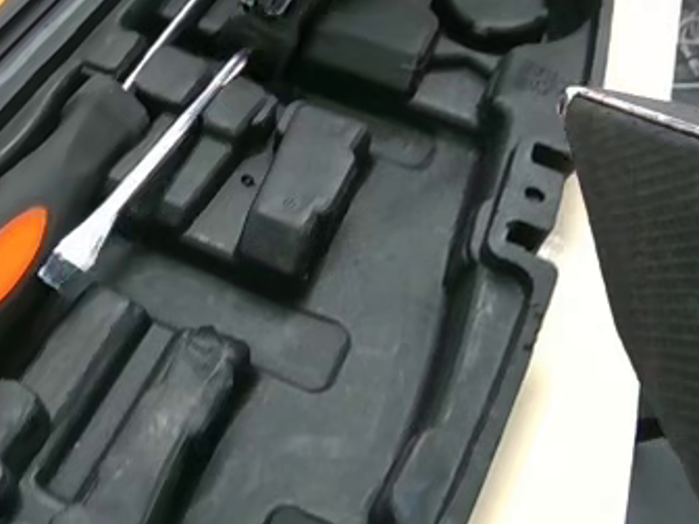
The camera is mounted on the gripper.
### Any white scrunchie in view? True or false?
false

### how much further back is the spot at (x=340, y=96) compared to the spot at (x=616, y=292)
6.1 inches

